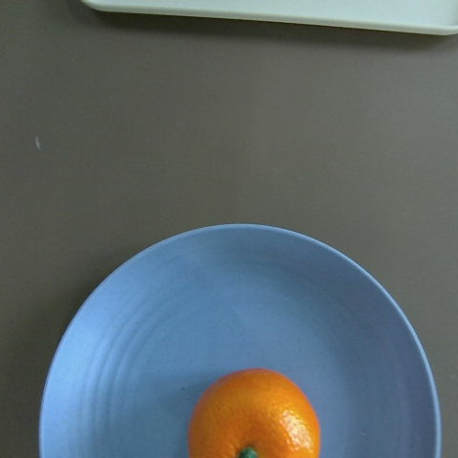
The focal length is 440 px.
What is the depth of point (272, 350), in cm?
27.4
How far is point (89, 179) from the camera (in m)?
0.306
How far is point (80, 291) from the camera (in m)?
0.293
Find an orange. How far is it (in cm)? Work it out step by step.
Pixel: (253, 414)
Edges: (193, 413), (314, 413)
Apparent size = 314 − 193 = 121 px
Physical size ≈ 6.8 cm
Depth = focal length × physical size / apparent size = 440 × 6.8 / 121 = 24.7 cm
